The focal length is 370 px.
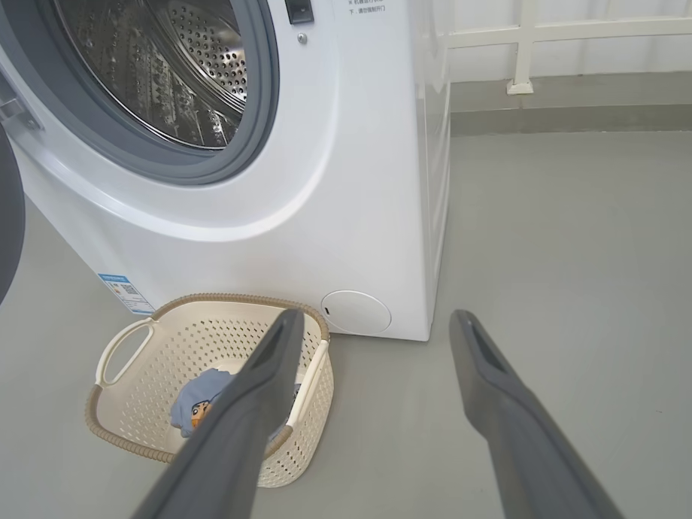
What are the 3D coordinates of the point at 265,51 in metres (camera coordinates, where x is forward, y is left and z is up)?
(0.325, 0.070, 0.180)

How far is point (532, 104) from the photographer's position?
92.2 cm

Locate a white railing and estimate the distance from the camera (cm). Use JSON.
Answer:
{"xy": [562, 27], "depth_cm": 85.1}

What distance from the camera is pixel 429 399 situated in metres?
0.491

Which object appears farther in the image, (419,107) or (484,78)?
(484,78)

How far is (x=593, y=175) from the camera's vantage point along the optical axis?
75.5 centimetres

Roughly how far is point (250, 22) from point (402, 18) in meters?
0.130

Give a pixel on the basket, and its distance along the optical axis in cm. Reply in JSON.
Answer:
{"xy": [133, 410], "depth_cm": 48.8}

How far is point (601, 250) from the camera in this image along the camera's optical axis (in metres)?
0.612

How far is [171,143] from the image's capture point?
484 mm

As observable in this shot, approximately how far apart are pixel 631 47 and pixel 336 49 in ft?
3.524

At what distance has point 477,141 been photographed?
0.945 meters

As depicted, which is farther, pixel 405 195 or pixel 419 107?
pixel 405 195

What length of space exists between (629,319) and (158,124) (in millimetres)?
711

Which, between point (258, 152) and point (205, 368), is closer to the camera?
point (258, 152)

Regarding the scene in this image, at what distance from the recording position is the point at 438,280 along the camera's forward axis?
615 mm

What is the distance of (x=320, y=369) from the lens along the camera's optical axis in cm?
41.1

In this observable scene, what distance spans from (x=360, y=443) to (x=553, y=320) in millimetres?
327

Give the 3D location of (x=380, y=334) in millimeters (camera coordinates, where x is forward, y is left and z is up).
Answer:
(554, -50, -112)
